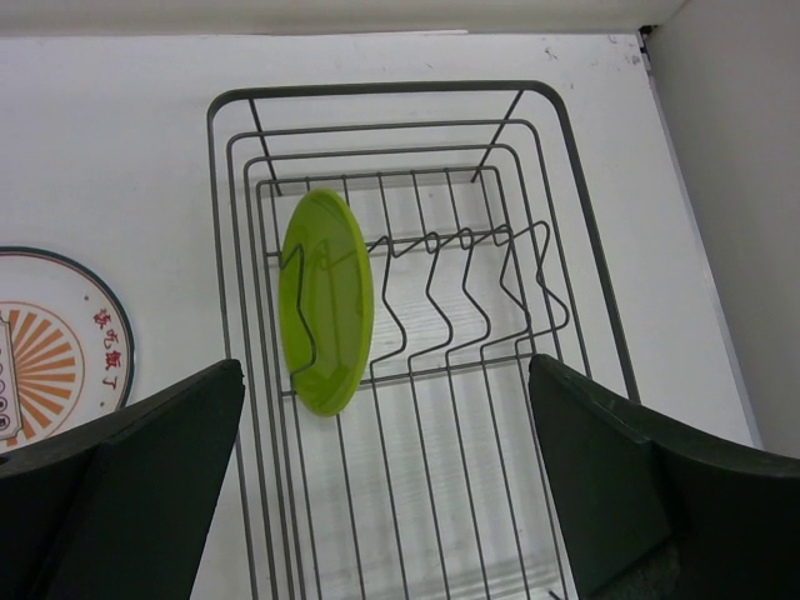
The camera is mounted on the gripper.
[request] What lateral direction in this image must the green plate at pixel (334, 296) travel to become aligned with the gripper?
(a) left
(b) right
[reply] b
[request] In terms of horizontal position, does the rack at pixel (413, 494) sit left of the gripper?
(a) No
(b) Yes
[reply] a
[request] Toward the rack at pixel (413, 494) in the image: is the green plate at pixel (334, 296) moved up or down?
(a) down
(b) up
[reply] a
